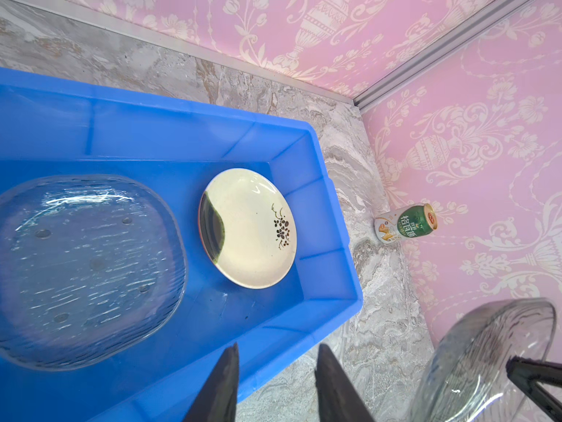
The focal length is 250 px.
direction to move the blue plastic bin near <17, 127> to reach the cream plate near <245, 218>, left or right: right
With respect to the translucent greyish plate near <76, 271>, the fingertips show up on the right side of the frame.
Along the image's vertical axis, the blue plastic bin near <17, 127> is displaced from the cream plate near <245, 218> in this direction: up.
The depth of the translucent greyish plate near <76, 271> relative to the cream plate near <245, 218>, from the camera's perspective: closer.
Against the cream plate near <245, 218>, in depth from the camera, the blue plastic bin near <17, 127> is closer.
